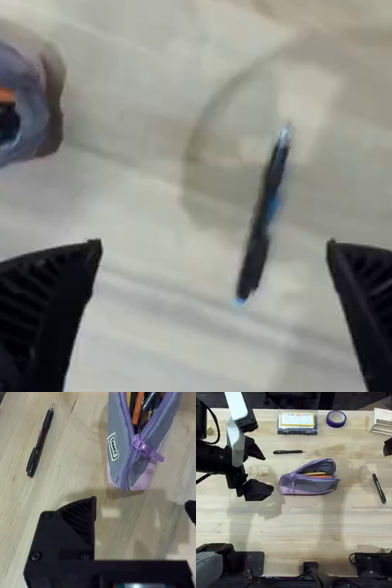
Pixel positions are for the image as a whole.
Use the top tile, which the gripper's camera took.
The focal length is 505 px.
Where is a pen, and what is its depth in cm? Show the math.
Pixel: (261, 215)
Endpoints: (244, 302), (287, 123)
Size in the image = √((287 - 244)² + (302 - 123)²) = 184 px
Real size ≈ 14.2 cm
Depth = focal length · real size / size in the image = 505 · 14.2 / 184 = 39.0 cm
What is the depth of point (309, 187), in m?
0.375
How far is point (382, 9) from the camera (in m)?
0.339
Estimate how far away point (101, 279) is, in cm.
41.3
